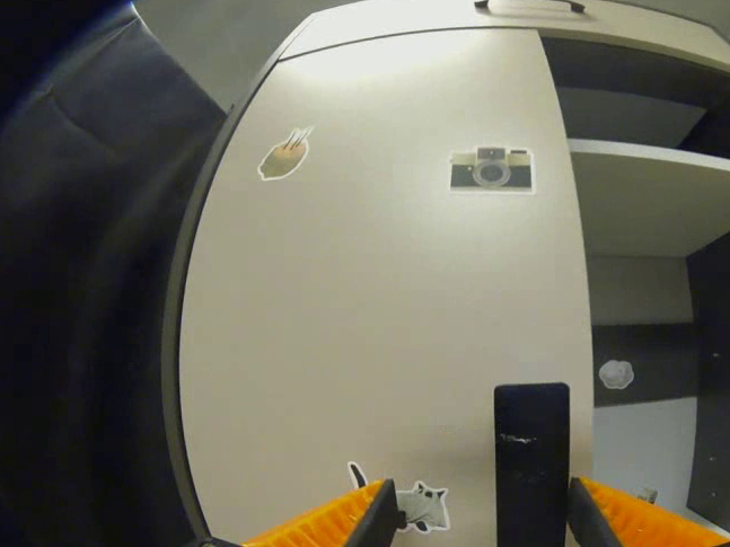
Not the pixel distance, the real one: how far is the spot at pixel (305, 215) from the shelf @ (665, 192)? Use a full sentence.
distance from the spot at pixel (305, 215) to the shelf @ (665, 192) is roughly 27.5cm
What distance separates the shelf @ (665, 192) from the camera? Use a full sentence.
The camera sees the shelf @ (665, 192) at a depth of 21.3cm.
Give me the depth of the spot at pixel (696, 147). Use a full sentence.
Measured from the camera, the spot at pixel (696, 147) is 28.8cm away.
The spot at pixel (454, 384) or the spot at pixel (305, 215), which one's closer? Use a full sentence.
Of the spot at pixel (305, 215) and the spot at pixel (454, 384), the shallower in depth is the spot at pixel (454, 384).
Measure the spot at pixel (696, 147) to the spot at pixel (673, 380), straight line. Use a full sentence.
Going straight from the spot at pixel (696, 147) to the spot at pixel (673, 380) covers 36.4cm.
